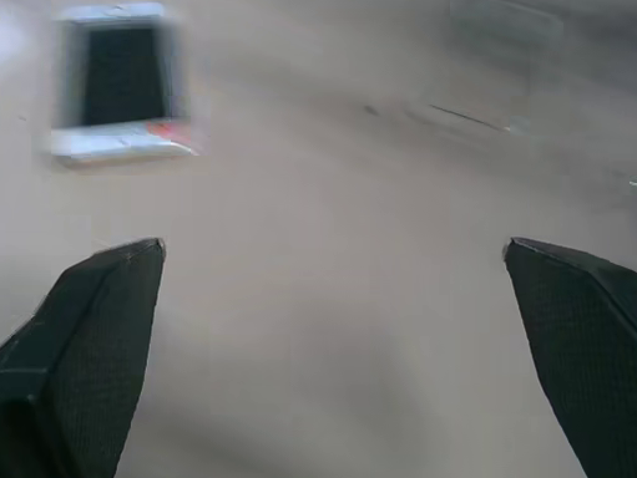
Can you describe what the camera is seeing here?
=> A pale, mostly bare surface fills the view, with two dark gripper fingers reaching in from the lower left and right. Near the upper left lies a blurry white rectangular object with a dark center and a touch of red at its lower edge. A thin dark line and a faint clear-looking shape appear toward the upper right.
Give the depth of the spot at pixel (35, 108) relative to the camera.
=> 0.211 m from the camera.
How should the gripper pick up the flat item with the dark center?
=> Gently, by its opposite edges.
Check if the spot at pixel (131, 354) is closer to camera than the white smartphone seen at (121, 81).
=> Yes.
